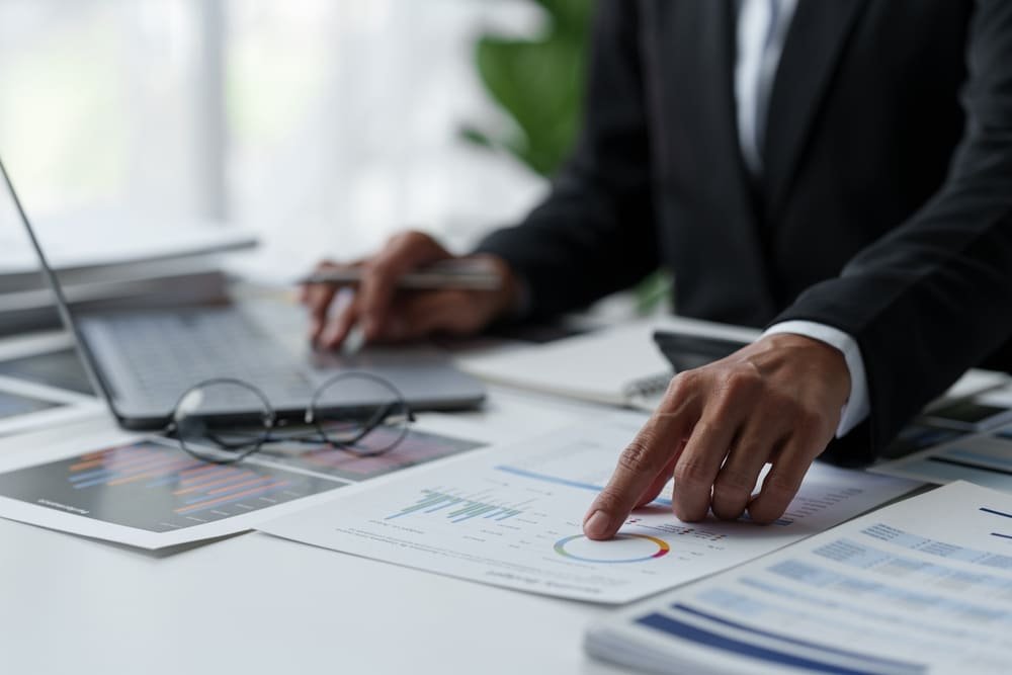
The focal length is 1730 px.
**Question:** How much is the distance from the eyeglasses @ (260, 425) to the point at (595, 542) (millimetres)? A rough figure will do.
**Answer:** 255

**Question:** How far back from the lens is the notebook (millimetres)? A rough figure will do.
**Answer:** 1124

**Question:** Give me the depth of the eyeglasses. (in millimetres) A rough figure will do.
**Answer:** 984

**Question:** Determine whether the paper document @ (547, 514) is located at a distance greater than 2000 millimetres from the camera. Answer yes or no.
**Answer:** no

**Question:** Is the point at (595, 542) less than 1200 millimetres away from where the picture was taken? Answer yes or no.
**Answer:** yes

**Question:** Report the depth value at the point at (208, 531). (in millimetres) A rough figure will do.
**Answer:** 820

